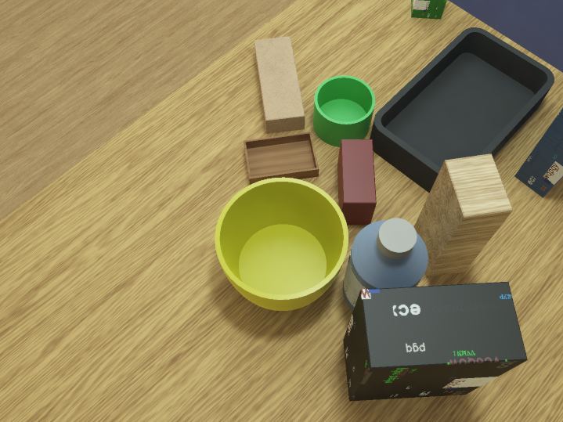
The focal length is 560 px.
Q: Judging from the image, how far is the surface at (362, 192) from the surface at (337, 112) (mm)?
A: 139
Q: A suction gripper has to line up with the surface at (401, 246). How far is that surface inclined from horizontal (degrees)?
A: 0
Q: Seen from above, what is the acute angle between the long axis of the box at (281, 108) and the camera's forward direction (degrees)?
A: 6
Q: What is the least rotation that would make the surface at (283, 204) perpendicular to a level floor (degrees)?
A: 10
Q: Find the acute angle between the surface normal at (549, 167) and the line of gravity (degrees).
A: 90
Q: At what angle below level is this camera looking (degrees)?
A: 63
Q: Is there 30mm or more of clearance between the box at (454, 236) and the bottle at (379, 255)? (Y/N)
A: N.
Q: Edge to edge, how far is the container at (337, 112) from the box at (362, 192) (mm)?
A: 23
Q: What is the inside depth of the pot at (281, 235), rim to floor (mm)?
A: 71
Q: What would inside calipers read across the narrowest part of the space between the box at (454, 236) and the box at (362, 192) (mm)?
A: 45
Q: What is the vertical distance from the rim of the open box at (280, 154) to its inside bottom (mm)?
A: 14
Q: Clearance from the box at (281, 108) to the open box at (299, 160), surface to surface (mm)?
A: 15
